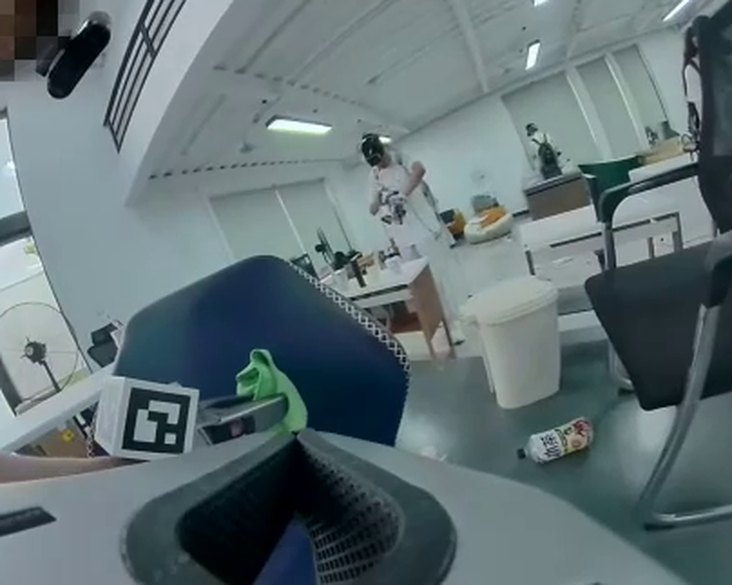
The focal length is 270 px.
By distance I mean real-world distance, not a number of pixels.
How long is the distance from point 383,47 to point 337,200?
126.83 inches

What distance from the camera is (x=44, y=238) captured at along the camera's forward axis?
1696mm

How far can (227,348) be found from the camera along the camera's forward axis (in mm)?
326

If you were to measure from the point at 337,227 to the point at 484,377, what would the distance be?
5188mm

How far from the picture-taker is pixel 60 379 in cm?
177.3

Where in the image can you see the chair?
(256,323)

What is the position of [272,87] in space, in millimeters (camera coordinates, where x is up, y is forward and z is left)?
(2109, 2316, 842)

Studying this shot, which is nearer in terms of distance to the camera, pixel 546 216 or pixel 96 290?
pixel 96 290

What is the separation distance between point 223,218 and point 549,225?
4.029 meters

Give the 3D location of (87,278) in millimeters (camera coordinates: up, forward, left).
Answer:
(186, 2079, 3052)

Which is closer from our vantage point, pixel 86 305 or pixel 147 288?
pixel 86 305

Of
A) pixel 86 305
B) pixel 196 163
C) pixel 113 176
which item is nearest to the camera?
pixel 86 305

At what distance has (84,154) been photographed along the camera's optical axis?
205.8 cm

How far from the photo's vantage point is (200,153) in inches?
115.34

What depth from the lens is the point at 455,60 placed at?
3.436m

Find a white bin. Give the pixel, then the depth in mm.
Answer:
[515,343], 879 mm

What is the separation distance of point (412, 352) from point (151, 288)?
3.028 metres

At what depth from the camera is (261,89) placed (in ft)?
7.198

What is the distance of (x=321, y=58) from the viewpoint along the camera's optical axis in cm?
234.9
